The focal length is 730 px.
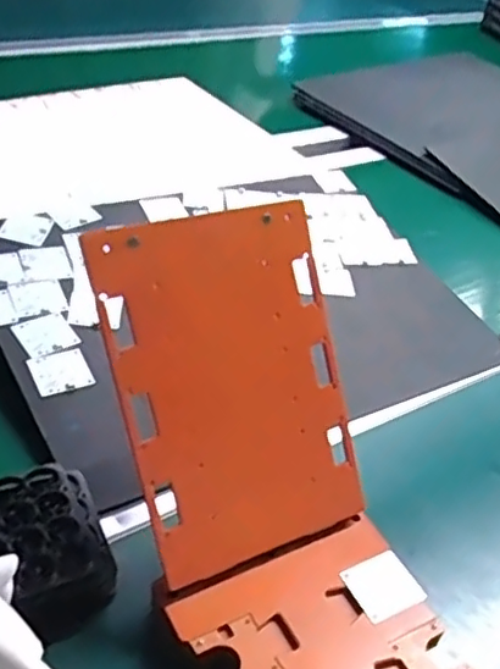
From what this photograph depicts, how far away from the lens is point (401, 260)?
0.850 m

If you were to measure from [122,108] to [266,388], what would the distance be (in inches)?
24.98

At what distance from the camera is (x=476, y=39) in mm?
1665

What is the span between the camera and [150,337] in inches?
18.39

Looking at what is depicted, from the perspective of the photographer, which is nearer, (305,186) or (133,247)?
(133,247)

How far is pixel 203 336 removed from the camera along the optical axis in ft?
1.590

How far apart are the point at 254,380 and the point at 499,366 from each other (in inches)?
14.38

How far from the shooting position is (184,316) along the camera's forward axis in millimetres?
479

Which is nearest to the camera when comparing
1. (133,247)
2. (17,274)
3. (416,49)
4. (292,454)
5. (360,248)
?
(133,247)

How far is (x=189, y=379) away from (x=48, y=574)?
0.155m

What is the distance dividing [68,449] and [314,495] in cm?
22.9

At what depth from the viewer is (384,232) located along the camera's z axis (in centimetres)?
88.0

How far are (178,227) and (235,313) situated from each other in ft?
0.217

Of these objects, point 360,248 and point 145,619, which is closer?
point 145,619

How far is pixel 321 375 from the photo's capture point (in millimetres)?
520

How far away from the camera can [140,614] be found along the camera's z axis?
50.7 cm

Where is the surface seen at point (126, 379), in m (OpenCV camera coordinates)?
(-0.077, 0.028, 0.460)

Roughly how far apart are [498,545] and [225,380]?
0.914 ft

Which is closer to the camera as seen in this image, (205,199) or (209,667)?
(209,667)

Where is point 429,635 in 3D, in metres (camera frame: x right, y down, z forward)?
(0.121, 0.203, 0.474)

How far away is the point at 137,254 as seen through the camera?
18.27 inches

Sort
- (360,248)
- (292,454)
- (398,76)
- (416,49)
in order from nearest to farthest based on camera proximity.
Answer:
(292,454) → (360,248) → (398,76) → (416,49)

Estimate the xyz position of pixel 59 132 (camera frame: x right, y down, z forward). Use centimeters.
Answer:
(-23.4, -24.6, 94.5)
